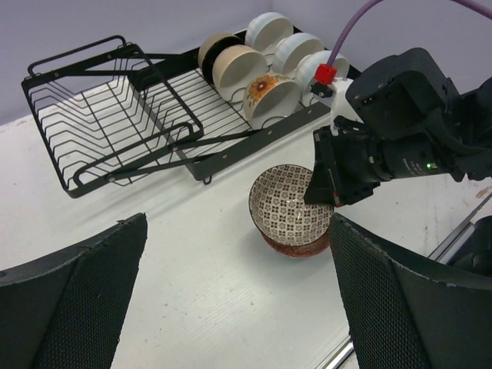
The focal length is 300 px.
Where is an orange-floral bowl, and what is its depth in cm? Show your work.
Position in the image: (272, 95)
Endpoints: (244, 111), (298, 84)
Apparent size = √((298 - 244)² + (111 - 84)²) = 60 px
Real size ≈ 10.9 cm
Depth = focal length × real size / apparent size = 300 × 10.9 / 60 = 54.5 cm
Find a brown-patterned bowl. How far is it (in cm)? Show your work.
Position in the image: (294, 224)
Endpoints: (267, 170), (312, 249)
Apparent size = √((312 - 267)² + (249 - 170)²) = 91 px
Real size ≈ 13.0 cm
Depth = focal length × real size / apparent size = 300 × 13.0 / 91 = 42.9 cm
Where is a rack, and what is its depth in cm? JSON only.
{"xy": [104, 131], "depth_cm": 60.4}
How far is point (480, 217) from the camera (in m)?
0.519
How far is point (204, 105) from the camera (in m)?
0.640
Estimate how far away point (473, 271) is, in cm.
36.4
